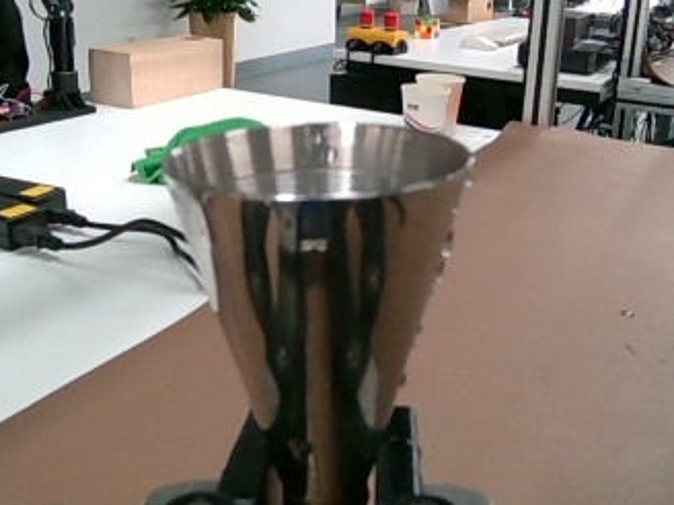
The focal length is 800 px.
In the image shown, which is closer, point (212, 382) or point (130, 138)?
point (212, 382)

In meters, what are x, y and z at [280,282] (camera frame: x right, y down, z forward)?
(-0.007, 0.004, 0.108)

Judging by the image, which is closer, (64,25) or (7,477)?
(7,477)

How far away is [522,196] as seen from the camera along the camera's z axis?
898 mm

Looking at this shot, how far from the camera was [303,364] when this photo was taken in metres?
0.115

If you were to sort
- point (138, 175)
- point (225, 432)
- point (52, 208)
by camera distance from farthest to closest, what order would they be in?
point (138, 175)
point (52, 208)
point (225, 432)

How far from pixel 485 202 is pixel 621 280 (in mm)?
222

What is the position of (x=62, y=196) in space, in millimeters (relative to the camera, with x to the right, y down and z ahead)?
(-274, -58, 811)

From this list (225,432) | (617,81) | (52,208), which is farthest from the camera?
(617,81)

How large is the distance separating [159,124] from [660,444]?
3.036ft

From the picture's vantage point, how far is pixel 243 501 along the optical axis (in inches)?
5.36

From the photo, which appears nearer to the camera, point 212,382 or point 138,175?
point 212,382

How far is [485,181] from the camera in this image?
94.5 centimetres

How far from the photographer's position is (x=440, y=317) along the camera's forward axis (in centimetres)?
61.9

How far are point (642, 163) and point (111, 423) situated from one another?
81.6 cm

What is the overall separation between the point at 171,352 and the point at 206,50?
1002mm

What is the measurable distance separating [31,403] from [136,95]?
88.3 cm

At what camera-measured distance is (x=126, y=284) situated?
67.9 cm

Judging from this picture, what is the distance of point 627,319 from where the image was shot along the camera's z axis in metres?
0.622

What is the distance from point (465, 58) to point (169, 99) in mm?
868

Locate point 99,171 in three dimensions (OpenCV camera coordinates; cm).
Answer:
(-28.6, -10.0, 97.4)

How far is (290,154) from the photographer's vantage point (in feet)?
0.462

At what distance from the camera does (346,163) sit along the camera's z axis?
0.458 ft
